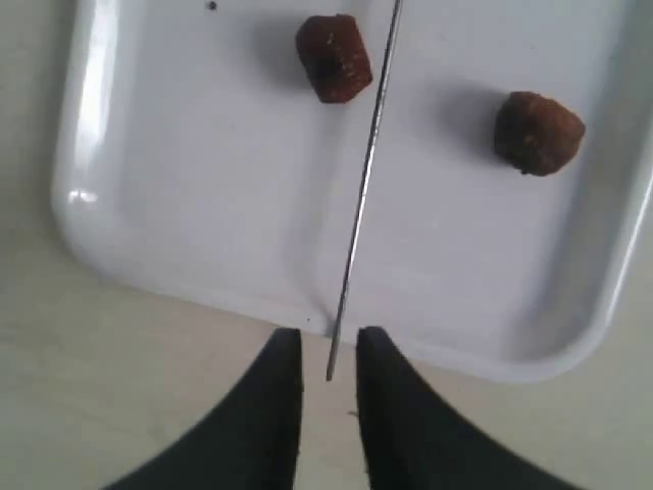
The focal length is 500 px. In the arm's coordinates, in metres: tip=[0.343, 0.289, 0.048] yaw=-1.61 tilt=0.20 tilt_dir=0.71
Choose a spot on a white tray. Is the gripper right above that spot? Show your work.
White tray: pixel (205, 188)
Going straight down, the gripper lands at: (350, 283)
Error right in the image ~ -0.054 m
Error up in the image ~ 0.032 m
Image right, in the arm's axes = (cos(yaw), sin(yaw)) = (cos(-1.61), sin(-1.61)) = (-0.039, -0.999)
Image up, in the arm's axes = (-sin(yaw), cos(yaw)) = (0.999, -0.039)
Move = error right * image right + error up * image up = -0.054 * (-0.039, -0.999) + 0.032 * (0.999, -0.039) = (0.034, 0.053) m
New position = tip + move = (0.343, 0.289) + (0.034, 0.053) = (0.377, 0.342) m
Length of the move = sqrt(0.034**2 + 0.053**2) = 0.063 m
Lined up (within 0.02 m)? 0.063 >= 0.02, so no
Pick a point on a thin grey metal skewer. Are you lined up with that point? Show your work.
Thin grey metal skewer: pixel (391, 43)
Going straight down, the gripper lands at: (350, 283)
Error right in the image ~ 0.010 m
Error up in the image ~ 0.082 m
Image right, in the arm's axes = (cos(yaw), sin(yaw)) = (cos(-1.61), sin(-1.61)) = (-0.039, -0.999)
Image up, in the arm's axes = (-sin(yaw), cos(yaw)) = (0.999, -0.039)
Move = error right * image right + error up * image up = 0.010 * (-0.039, -0.999) + 0.082 * (0.999, -0.039) = (0.082, -0.013) m
New position = tip + move = (0.343, 0.289) + (0.082, -0.013) = (0.425, 0.276) m
Length of the move = sqrt(0.082**2 + (-0.013)**2) = 0.083 m
Lined up (within 0.02 m)? 0.083 >= 0.02, so no
